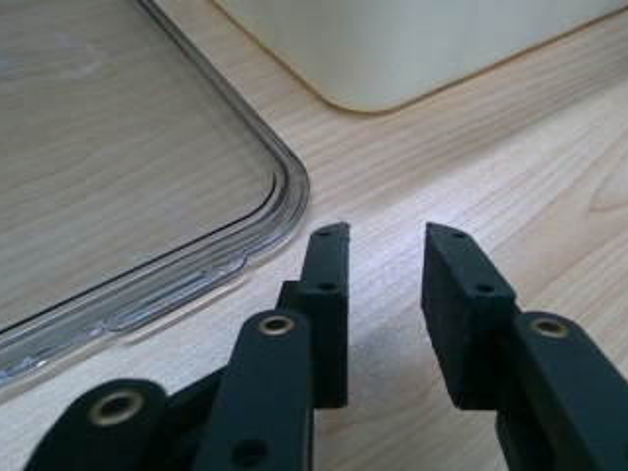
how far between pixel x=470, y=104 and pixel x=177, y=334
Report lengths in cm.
Around 15.2 cm
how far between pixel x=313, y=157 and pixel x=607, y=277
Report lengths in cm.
Around 11.1 cm
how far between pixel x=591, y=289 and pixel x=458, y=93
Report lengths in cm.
Around 10.6 cm
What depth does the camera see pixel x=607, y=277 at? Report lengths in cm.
Around 13.0 cm
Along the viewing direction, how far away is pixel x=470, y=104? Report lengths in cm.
Around 18.6 cm
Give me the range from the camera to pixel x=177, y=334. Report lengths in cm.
Around 12.3 cm
